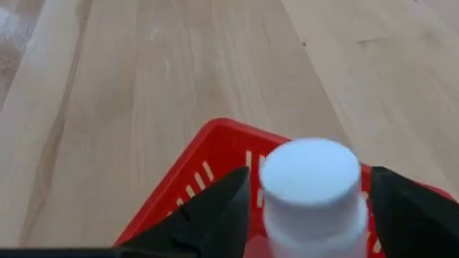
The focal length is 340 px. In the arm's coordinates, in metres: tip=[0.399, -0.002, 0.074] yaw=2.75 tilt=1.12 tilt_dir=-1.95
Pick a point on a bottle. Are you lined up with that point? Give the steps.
Bottle: pixel (314, 212)
Where the gripper would land, going straight down: (308, 180)
Offset right in the picture ≈ 0.000 m
Offset up in the picture ≈ -0.018 m
Picture right, in the arm's axes = (cos(yaw), sin(yaw)) = (cos(2.75), sin(2.75)) = (-0.924, 0.382)
Picture up, in the arm's axes = (-sin(yaw), cos(yaw)) = (-0.382, -0.924)
Move = offset right × picture right + offset up × picture up = 0.000 × (-0.924, 0.382) + (-0.018) × (-0.382, -0.924) = (0.007, 0.017) m
Goal = tip + move = (0.399, -0.002) + (0.007, 0.017) = (0.406, 0.015) m
Length of the move = √(0.007² + 0.017²) = 0.018 m
Lined up (within 0.02 m)? 0.018 < 0.02, so yes
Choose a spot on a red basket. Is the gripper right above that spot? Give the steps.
Red basket: pixel (228, 145)
Where the gripper would land, going straight down: (308, 180)
Offset right in the picture ≈ -0.035 m
Offset up in the picture ≈ 0.043 m
Picture right, in the arm's axes = (cos(yaw), sin(yaw)) = (cos(2.75), sin(2.75)) = (-0.924, 0.382)
Picture up, in the arm's axes = (-sin(yaw), cos(yaw)) = (-0.382, -0.924)
Move = offset right × picture right + offset up × picture up = -0.035 × (-0.924, 0.382) + 0.043 × (-0.382, -0.924) = (0.016, -0.053) m
Goal = tip + move = (0.399, -0.002) + (0.016, -0.053) = (0.415, -0.055) m
Length of the move = √(0.016² + (-0.053)²) = 0.055 m
Lined up (within 0.02 m)? 0.055 ≥ 0.02, so no
